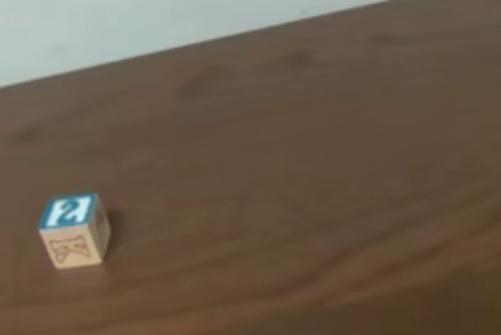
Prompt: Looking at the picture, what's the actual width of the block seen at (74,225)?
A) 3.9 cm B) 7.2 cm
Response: A)

